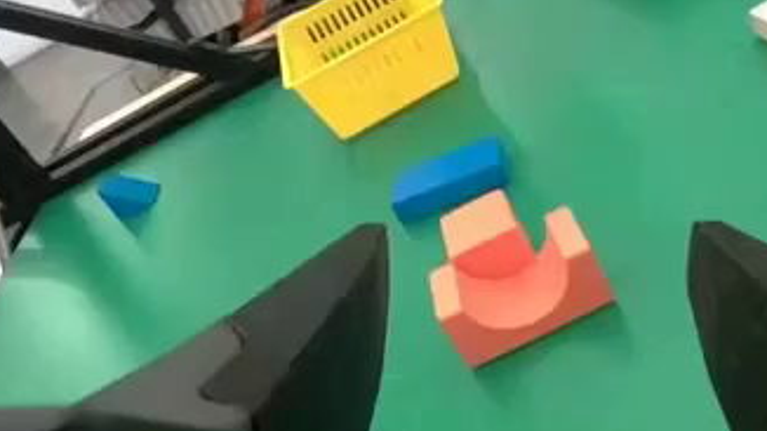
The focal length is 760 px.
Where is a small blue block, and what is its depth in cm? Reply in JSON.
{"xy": [467, 173], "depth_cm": 38.1}
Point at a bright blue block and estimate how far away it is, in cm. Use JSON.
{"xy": [125, 191], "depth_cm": 57.9}
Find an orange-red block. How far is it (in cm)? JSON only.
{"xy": [502, 309], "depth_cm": 28.7}
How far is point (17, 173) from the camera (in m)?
0.669
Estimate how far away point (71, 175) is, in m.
0.690
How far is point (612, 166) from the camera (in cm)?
36.6
